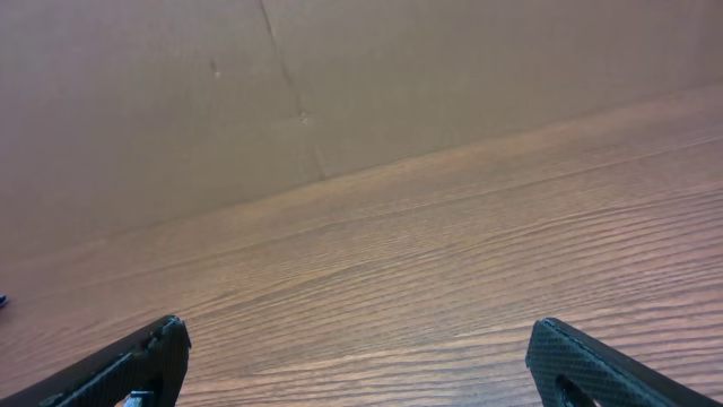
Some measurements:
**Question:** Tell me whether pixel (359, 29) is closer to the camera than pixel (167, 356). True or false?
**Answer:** false

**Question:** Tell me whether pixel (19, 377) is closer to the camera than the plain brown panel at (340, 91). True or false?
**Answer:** true

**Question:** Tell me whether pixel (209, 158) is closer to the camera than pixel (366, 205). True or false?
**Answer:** false

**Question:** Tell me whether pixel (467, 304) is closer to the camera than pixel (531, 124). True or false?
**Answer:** true

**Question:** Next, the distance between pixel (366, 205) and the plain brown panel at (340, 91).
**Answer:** 0.186 m

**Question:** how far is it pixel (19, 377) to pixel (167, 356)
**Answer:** 0.494 m

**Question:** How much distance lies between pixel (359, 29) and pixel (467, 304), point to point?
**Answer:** 0.405 m

